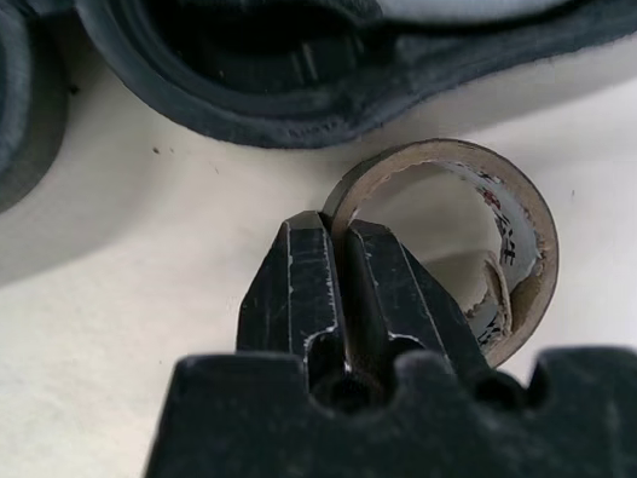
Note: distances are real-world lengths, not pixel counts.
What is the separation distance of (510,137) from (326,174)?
4.3 cm

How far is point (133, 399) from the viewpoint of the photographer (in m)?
0.111

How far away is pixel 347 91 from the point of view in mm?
80

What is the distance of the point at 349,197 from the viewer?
10.7cm

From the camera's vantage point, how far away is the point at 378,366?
0.068m

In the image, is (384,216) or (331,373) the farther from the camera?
(384,216)

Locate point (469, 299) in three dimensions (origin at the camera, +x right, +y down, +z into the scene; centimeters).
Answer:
(3.7, 1.5, 12.0)

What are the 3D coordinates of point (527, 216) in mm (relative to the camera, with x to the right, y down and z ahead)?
(47, -5, 110)

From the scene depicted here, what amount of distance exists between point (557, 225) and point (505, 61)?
0.049 meters

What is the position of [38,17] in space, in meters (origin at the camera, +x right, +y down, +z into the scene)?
(-0.044, -0.035, 0.071)

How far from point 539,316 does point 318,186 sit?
5.8 cm

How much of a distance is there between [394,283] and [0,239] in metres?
0.084

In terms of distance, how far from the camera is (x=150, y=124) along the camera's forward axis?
0.331ft

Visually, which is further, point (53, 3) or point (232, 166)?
point (232, 166)

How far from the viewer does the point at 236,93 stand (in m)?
0.077

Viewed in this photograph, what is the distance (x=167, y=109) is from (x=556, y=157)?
8.9cm

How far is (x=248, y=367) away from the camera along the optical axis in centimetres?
5.8

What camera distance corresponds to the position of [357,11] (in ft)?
0.272

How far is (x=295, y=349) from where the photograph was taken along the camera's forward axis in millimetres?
65

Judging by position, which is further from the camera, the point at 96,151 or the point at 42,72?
the point at 96,151

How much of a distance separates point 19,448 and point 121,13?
0.099m
